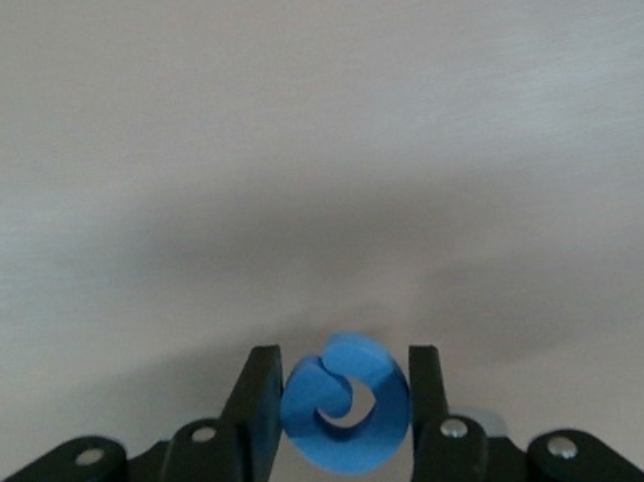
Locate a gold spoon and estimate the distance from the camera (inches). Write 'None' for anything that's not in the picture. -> None
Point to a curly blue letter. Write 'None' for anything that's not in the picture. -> (334, 431)
